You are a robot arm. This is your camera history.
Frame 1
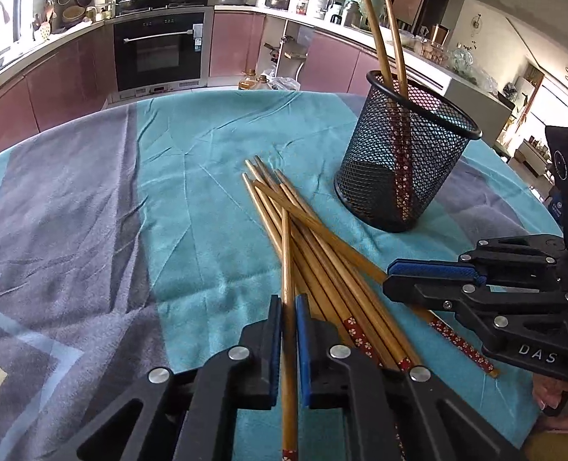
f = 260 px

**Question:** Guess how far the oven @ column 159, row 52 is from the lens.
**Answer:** 157.3cm

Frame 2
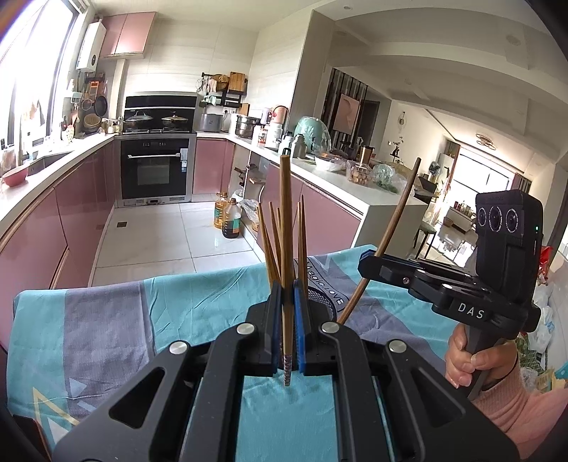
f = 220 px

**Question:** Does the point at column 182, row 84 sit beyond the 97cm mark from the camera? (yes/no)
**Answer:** yes

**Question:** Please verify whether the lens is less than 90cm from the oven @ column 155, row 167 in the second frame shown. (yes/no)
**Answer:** no

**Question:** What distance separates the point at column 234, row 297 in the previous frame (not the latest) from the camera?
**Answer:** 13.3cm

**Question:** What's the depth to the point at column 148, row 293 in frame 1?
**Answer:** 12.3cm

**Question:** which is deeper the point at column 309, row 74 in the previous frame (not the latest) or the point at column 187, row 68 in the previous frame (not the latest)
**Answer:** the point at column 187, row 68 in the previous frame (not the latest)

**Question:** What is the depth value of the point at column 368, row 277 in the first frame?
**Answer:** 15.3cm

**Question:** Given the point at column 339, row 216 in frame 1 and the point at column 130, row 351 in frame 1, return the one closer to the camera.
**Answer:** the point at column 130, row 351 in frame 1

